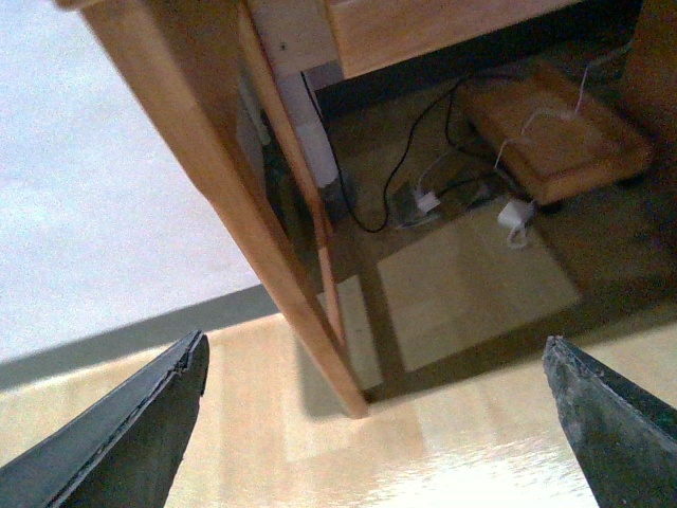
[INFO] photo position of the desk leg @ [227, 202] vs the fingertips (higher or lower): higher
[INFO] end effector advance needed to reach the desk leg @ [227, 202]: 0.249m
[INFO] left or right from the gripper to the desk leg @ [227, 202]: left
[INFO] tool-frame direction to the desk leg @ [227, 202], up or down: down
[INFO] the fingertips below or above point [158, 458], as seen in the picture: above
